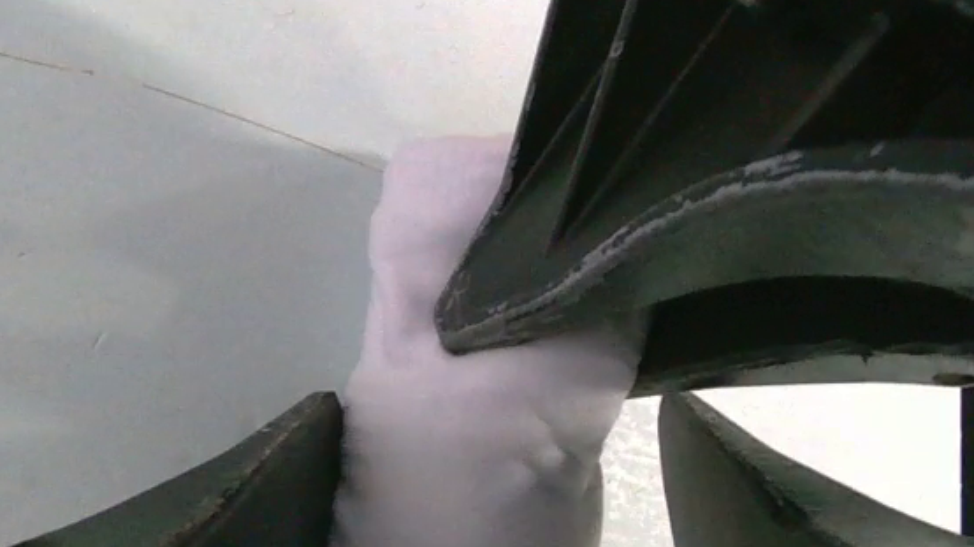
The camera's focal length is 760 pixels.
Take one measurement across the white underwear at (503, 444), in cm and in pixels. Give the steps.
True span ≈ 4.6 cm
Endpoints: (345, 419), (600, 460)
Span in pixels = √((600 - 345)² + (460 - 419)²) = 258 px
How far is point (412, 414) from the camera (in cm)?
12.6
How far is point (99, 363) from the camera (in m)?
0.134
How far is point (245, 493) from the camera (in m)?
0.096
